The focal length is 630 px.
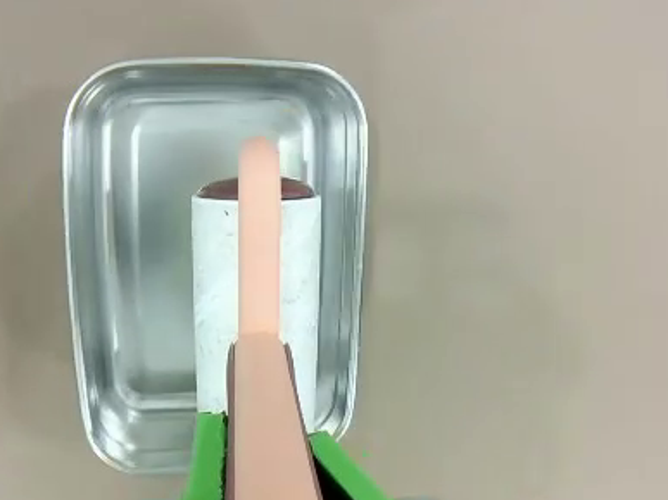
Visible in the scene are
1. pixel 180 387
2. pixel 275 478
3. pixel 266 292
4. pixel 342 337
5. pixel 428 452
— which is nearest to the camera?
pixel 275 478

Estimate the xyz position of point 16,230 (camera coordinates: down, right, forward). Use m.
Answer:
(-0.012, -0.158, 0.285)

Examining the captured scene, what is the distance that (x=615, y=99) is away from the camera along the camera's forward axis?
36.6 cm

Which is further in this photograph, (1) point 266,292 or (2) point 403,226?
(2) point 403,226

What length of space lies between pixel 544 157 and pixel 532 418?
6.67 inches

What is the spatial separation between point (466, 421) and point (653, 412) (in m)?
0.171

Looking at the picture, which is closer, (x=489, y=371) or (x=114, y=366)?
(x=114, y=366)

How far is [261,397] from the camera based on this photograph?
0.138m

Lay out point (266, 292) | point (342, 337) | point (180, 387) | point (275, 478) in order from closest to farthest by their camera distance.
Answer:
point (275, 478) → point (266, 292) → point (342, 337) → point (180, 387)

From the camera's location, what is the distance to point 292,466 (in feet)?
0.377

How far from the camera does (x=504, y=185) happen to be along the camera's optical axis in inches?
13.93

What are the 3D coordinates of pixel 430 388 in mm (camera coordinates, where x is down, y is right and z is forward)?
(82, 59, 366)

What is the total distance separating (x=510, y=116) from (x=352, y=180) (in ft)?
0.424

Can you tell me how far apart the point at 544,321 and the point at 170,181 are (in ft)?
0.791

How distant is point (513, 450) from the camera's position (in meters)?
0.394

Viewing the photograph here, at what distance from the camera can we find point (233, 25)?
0.297 metres

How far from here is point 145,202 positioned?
0.301 metres

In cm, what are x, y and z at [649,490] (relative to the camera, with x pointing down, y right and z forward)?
(19.3, 26.7, 44.8)

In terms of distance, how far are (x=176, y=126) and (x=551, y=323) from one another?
0.836ft

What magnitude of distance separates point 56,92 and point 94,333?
0.394 ft

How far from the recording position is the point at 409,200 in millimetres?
340

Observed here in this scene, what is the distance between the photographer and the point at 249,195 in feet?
0.552

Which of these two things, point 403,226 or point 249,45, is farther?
point 403,226
